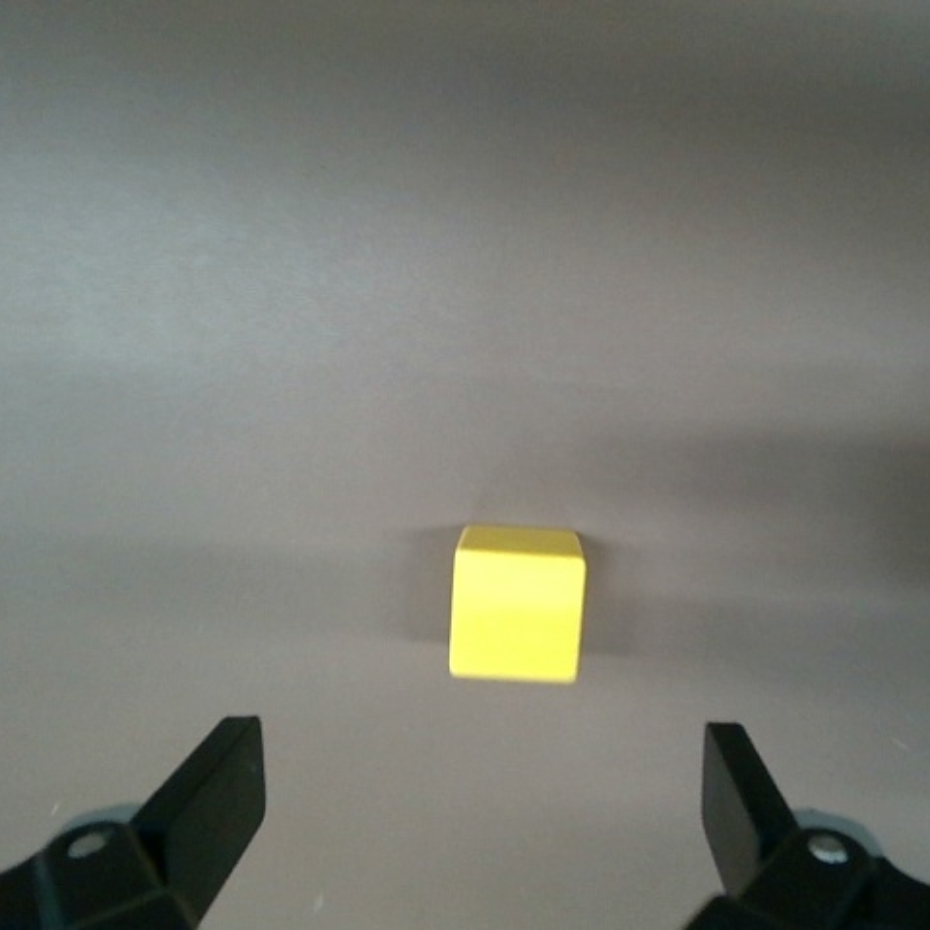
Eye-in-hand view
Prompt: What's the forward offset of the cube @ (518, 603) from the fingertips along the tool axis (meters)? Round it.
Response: Around 0.12 m

